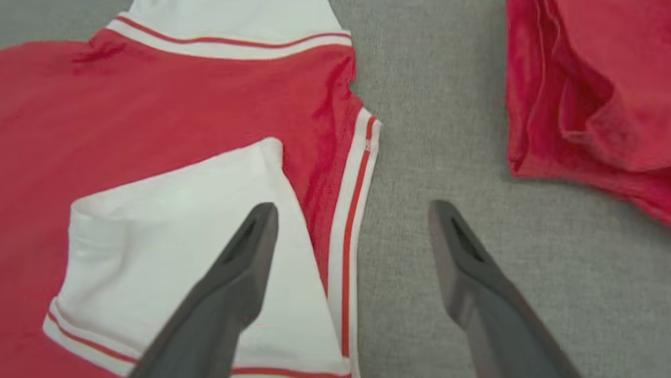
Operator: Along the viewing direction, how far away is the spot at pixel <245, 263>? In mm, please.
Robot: 83
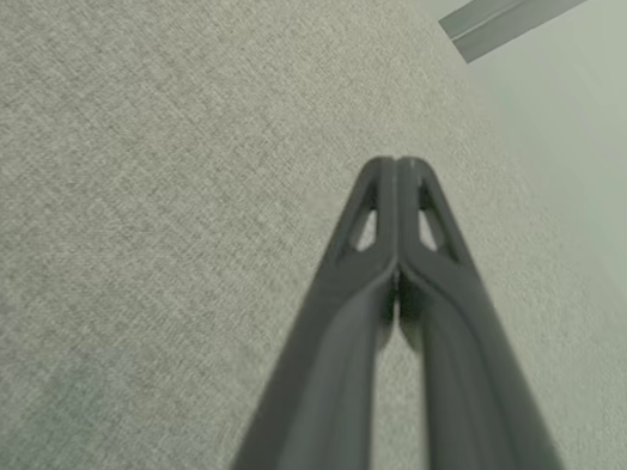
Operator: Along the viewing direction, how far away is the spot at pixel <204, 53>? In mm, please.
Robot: 216
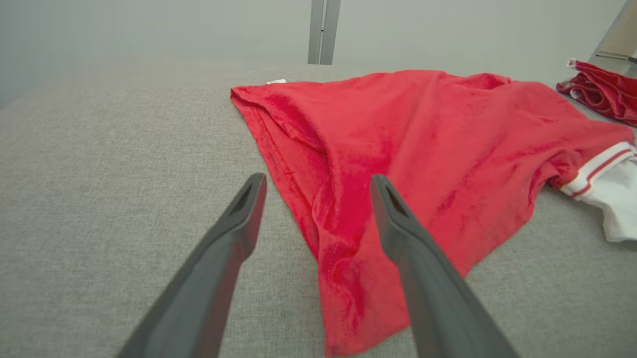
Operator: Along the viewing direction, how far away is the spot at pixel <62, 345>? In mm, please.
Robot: 133
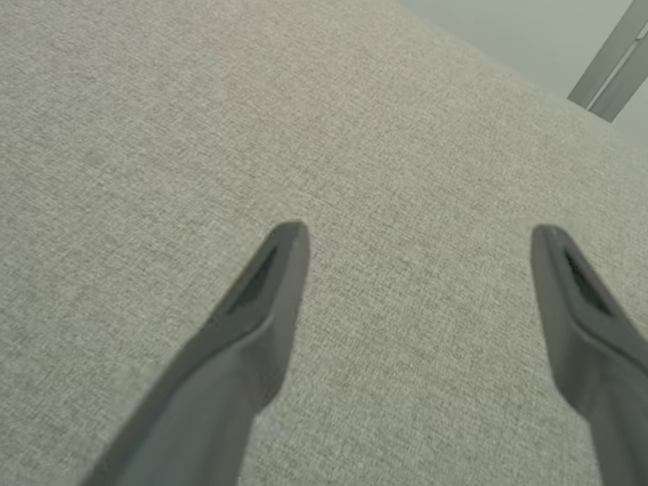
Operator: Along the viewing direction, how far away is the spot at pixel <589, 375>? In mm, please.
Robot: 75
